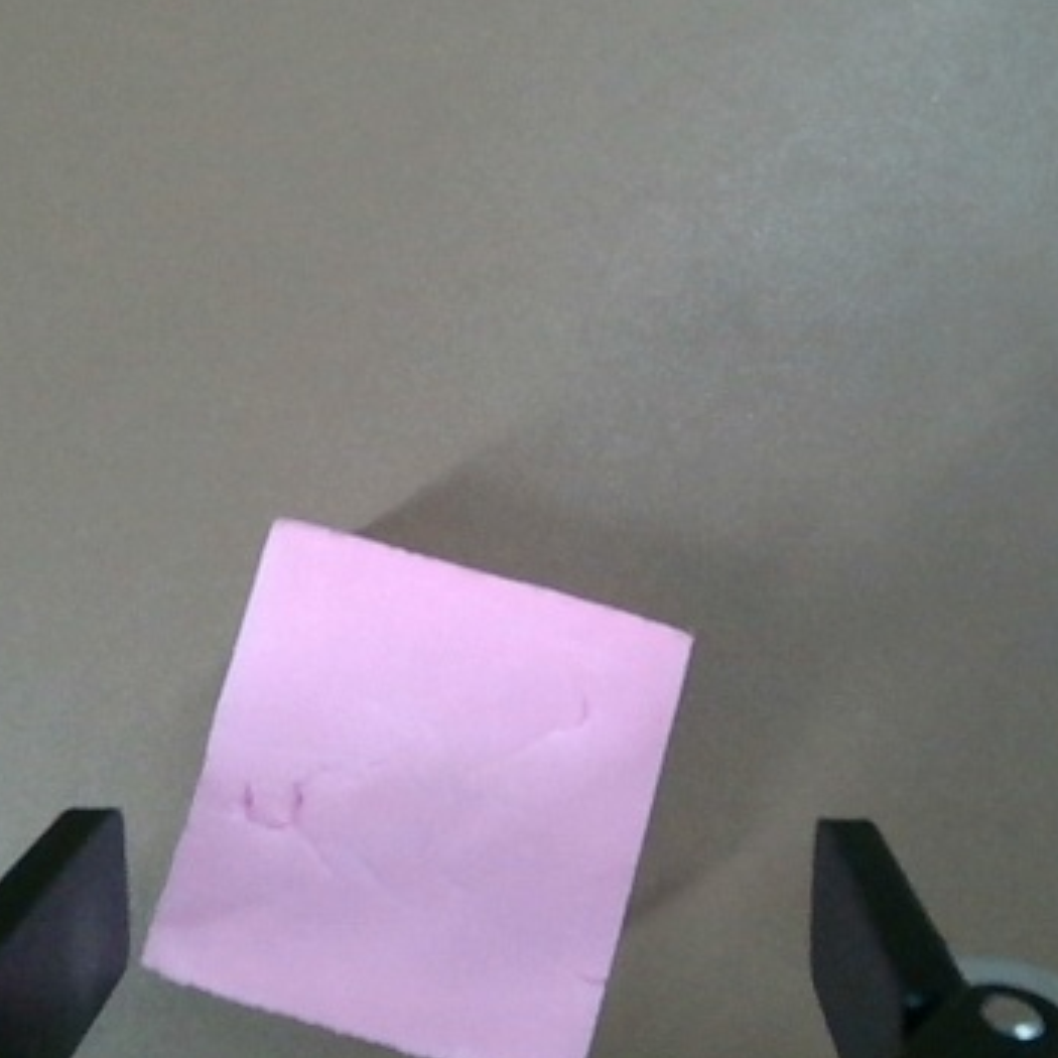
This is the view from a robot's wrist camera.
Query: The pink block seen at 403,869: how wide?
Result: 0.058 metres, roughly.
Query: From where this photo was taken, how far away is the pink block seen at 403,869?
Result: The pink block seen at 403,869 sits about 0.152 metres away.
